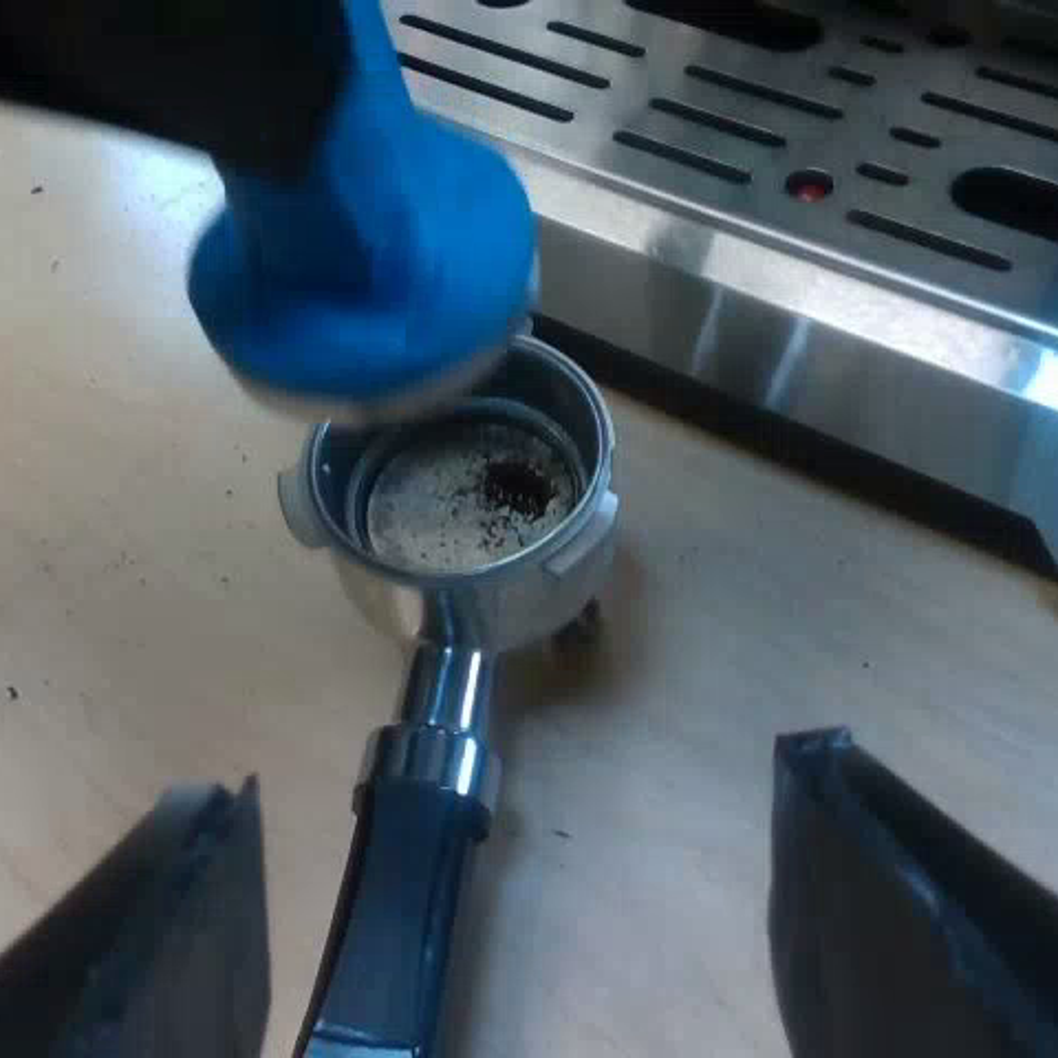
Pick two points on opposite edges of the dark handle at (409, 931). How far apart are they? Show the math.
True span ~ 2.1 cm
Endpoints: (335, 913), (450, 941)
Span in the image = sqrt((450 - 335)**2 + (941 - 913)**2) = 118 px
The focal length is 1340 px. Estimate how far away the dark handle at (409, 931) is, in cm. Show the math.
Depth = focal length * true span / span in the image = 1340 * 2.1 / 118 = 23.8 cm
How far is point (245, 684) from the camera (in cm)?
30.3
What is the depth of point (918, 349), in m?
0.274
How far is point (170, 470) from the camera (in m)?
0.346
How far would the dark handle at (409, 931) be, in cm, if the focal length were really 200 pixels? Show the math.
Depth = focal length * true span / span in the image = 200 * 2.1 / 118 = 3.6 cm
